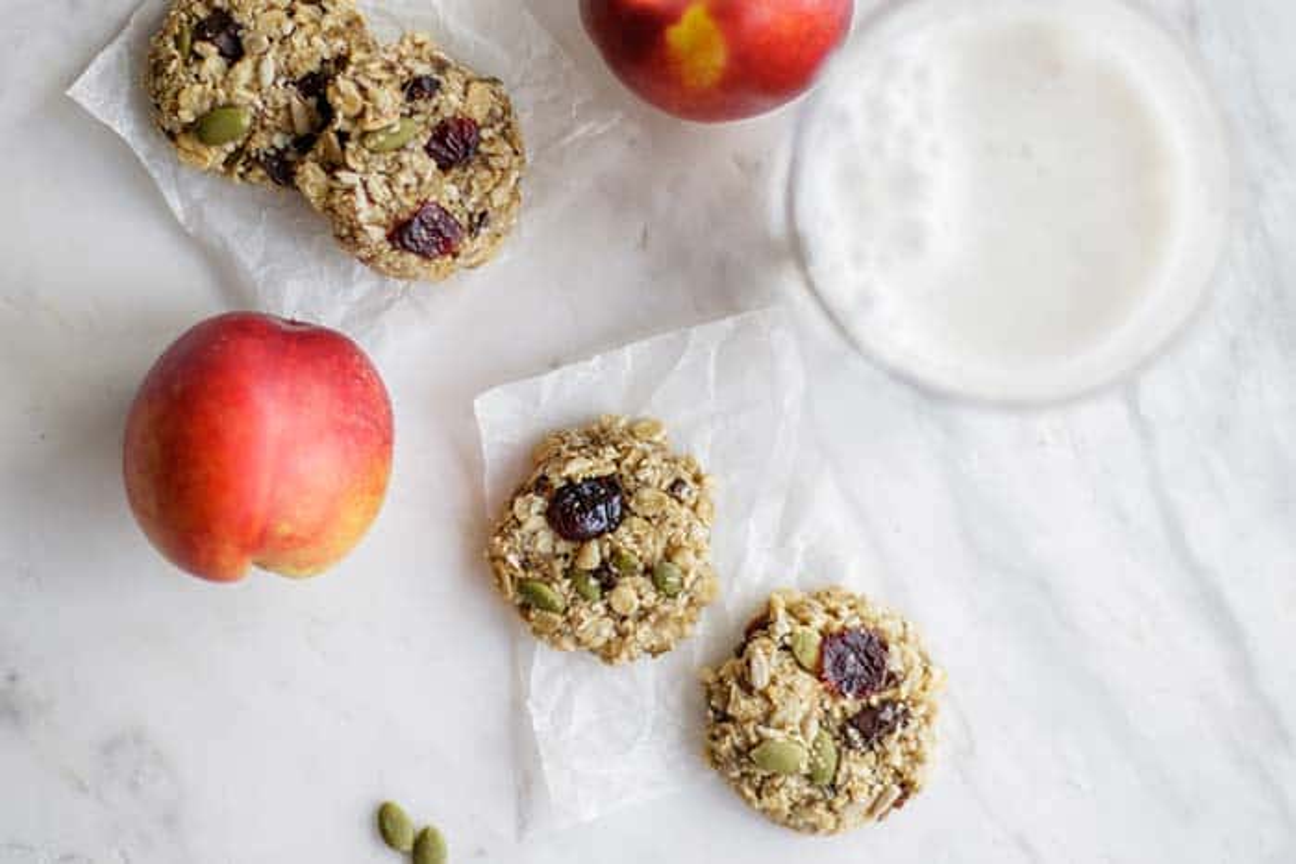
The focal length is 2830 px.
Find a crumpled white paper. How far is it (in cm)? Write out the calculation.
Position in the image: (754, 480)
Opposite edges: (587, 820), (710, 324)
Size in pixels = √((710 − 587)² + (820 − 324)²) = 511 px
Real size ≈ 13.2 cm
Depth = focal length × real size ÷ size in pixels = 2830 × 13.2 ÷ 511 = 73.1 cm
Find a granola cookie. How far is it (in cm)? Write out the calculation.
Position in the image: (824, 713)
Opposite edges: (791, 827), (858, 596)
Size in pixels = √((858 − 791)² + (827 − 596)²) = 241 px
Real size ≈ 6.1 cm
Depth = focal length × real size ÷ size in pixels = 2830 × 6.1 ÷ 241 = 71.6 cm
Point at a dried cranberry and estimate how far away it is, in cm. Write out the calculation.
Position in the image: (585, 509)
Opposite edges: (550, 522), (621, 496)
Size in pixels = √((621 − 550)² + (522 − 496)²) = 76 px
Real size ≈ 1.9 cm
Depth = focal length × real size ÷ size in pixels = 2830 × 1.9 ÷ 76 = 70.8 cm
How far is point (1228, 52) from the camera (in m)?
0.732
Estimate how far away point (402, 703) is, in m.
0.738
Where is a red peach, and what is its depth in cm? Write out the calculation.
Position in the image: (258, 448)
Opposite edges: (147, 533), (371, 363)
Size in pixels = √((371 − 147)² + (533 − 363)²) = 281 px
Real size ≈ 6.8 cm
Depth = focal length × real size ÷ size in pixels = 2830 × 6.8 ÷ 281 = 68.5 cm
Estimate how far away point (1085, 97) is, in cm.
69.4
